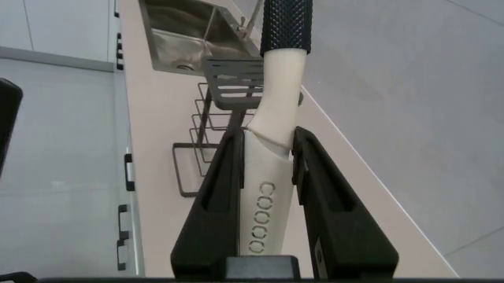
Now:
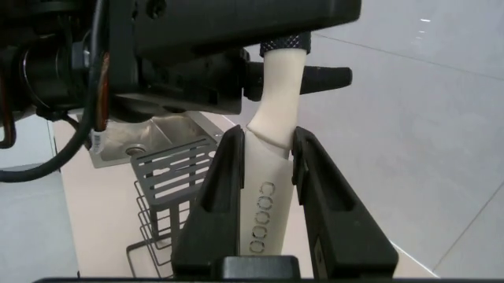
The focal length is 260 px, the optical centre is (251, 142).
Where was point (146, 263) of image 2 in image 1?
[189, 163]
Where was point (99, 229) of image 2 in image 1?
[152, 123]
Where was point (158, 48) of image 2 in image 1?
moved
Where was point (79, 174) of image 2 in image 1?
[140, 72]
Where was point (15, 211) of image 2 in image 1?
[72, 98]
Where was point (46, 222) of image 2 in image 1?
[95, 114]
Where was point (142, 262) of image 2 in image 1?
[185, 161]
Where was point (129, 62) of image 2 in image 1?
moved
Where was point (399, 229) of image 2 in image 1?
[425, 209]
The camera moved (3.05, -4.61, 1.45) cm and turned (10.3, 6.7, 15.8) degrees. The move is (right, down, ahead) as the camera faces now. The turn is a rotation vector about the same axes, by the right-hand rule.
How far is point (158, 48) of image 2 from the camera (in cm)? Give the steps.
In image 1: it moved, so can't triangulate
Estimated depth: about 9.5 cm
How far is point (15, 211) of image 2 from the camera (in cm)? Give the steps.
In image 1: (72, 98)
Lens distortion: small
With the camera's turn undone = (72, 98) rotated by (-10.3, -6.7, -15.8) degrees = (23, 202)
Shift in y = 202 - 211 = -9 px, too small to triangulate
Estimated depth: about 138.0 cm
